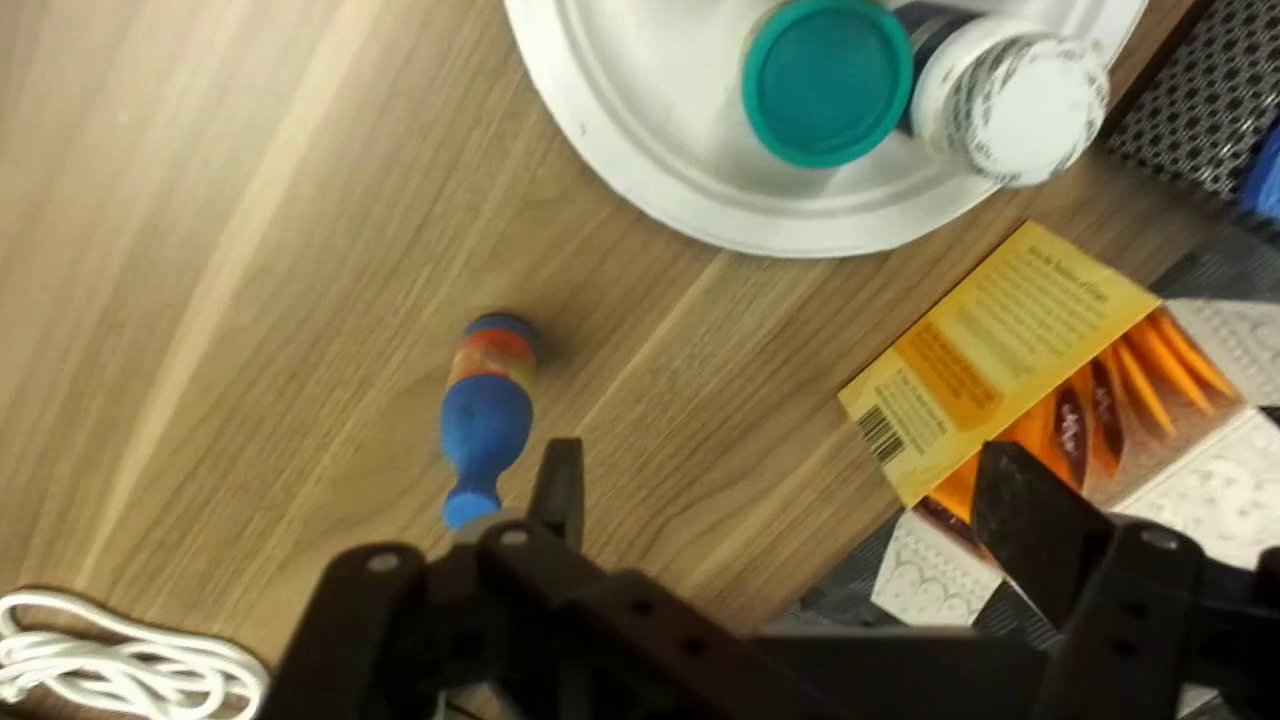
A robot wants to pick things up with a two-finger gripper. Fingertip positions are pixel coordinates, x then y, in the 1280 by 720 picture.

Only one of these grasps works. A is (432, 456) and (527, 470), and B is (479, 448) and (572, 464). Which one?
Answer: A

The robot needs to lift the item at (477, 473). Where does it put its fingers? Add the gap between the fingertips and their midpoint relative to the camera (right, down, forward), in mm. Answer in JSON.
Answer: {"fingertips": [[423, 430], [539, 476]], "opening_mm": 42, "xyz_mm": [-54, 30, 247]}

